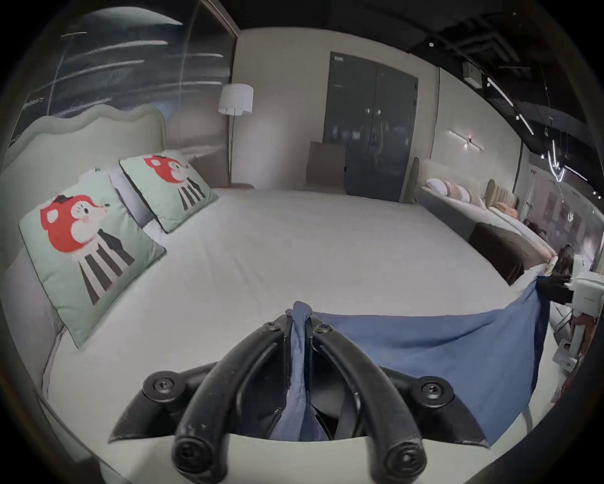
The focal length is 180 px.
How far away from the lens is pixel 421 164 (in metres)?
2.24

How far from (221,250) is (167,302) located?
23.7 cm

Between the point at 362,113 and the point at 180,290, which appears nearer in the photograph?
the point at 180,290

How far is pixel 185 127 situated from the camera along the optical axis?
119.8cm

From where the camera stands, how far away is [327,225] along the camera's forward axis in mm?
724

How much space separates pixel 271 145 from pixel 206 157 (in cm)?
94.2

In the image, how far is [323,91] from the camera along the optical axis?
1.91 metres

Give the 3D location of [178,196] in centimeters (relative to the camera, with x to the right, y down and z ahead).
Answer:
(-53.4, -19.4, 63.5)

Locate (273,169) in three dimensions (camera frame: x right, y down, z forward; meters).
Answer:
(-0.415, -1.045, 2.439)

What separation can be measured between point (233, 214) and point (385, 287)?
665 millimetres

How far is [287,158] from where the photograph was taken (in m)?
2.38

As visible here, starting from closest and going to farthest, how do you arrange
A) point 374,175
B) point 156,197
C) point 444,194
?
point 156,197, point 444,194, point 374,175

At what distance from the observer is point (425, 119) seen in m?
2.00

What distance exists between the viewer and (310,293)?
41.0 centimetres

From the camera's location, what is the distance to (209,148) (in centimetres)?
174.1

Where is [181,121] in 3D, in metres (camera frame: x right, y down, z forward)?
(-1.072, -1.057, 1.103)

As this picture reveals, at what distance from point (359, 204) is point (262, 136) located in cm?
193.6

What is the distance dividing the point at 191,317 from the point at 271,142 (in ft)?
8.17

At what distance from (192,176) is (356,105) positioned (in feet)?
7.98

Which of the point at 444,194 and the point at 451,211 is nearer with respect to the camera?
the point at 451,211

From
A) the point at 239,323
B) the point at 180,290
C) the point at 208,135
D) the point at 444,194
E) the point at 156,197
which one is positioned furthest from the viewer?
the point at 444,194

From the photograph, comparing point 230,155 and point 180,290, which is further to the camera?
point 230,155

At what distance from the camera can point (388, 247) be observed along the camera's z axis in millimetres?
617
